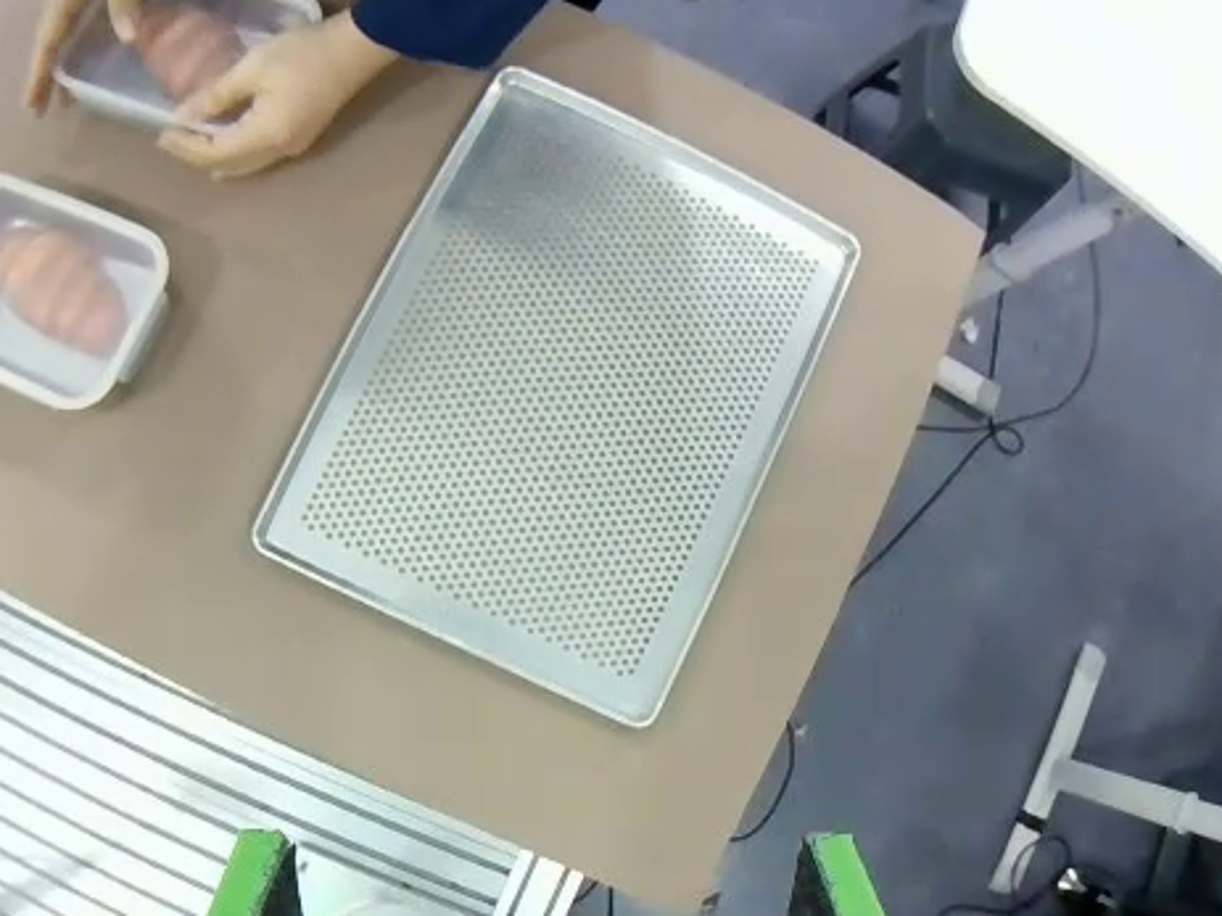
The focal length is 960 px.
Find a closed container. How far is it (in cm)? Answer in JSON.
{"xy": [43, 289], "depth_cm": 58.6}
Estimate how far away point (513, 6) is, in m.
0.528
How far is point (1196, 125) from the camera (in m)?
0.731
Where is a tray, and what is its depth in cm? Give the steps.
Location: (571, 389)
Edge pixels: (369, 298), (758, 487)
Size in the image = √((758 − 369)² + (487 − 298)²) = 432 px
True size ≈ 30.9 cm
Distance from the camera = focal length × true size ÷ size in the image = 960 × 30.9 ÷ 432 = 68.7 cm
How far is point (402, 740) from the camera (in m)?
0.653
